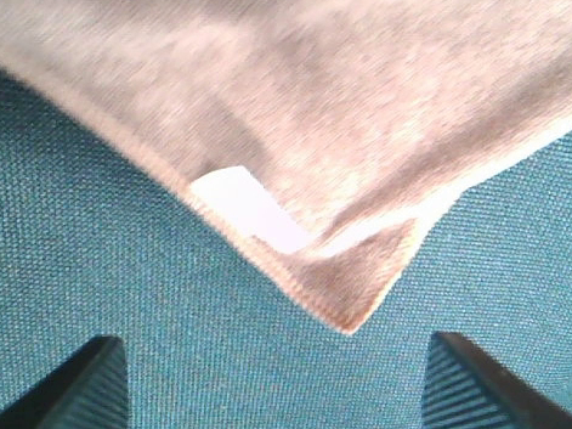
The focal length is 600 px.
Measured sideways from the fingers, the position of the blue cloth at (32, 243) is 3.0 in to the left.
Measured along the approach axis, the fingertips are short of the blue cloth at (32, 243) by 2.9 in.
